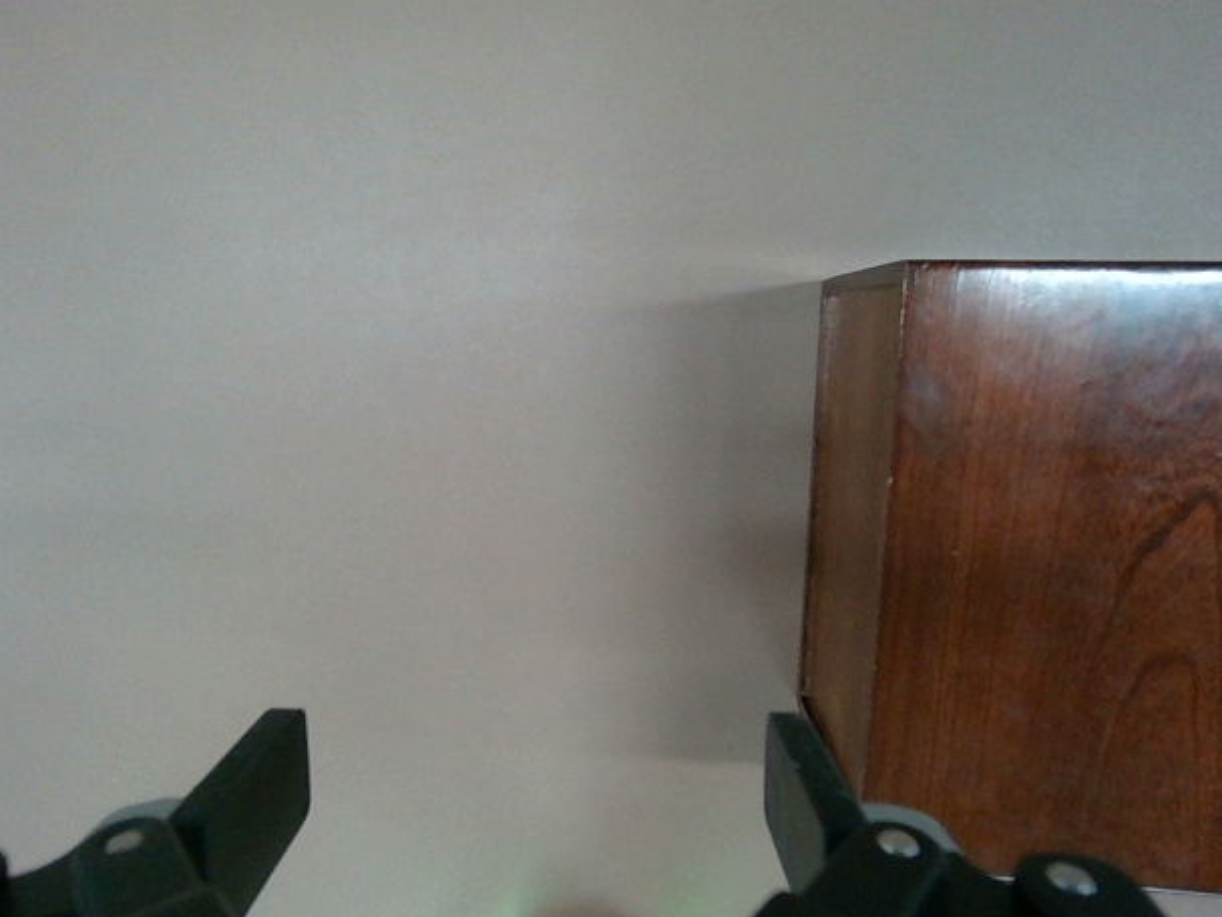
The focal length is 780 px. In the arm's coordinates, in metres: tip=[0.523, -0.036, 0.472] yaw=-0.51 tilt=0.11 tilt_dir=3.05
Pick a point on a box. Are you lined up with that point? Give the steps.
Box: at (1042, 574)
Where the gripper would land: (634, 456)
Error right in the image ≈ 0.225 m
Error up in the image ≈ -0.036 m
Image right, in the arm's axes = (cos(yaw), sin(yaw)) = (cos(-0.51), sin(-0.51)) = (0.873, -0.488)
Image up, in the arm's axes = (-sin(yaw), cos(yaw)) = (0.488, 0.873)
Move = error right × image right + error up × image up = 0.225 × (0.873, -0.488) + (-0.036) × (0.488, 0.873) = (0.179, -0.141) m
New position = tip + move = (0.523, -0.036) + (0.179, -0.141) = (0.702, -0.177) m
Distance to move = √(0.179² + (-0.141)²) = 0.228 m
Lined up (within 0.02 m)? 0.228 ≥ 0.02, so no
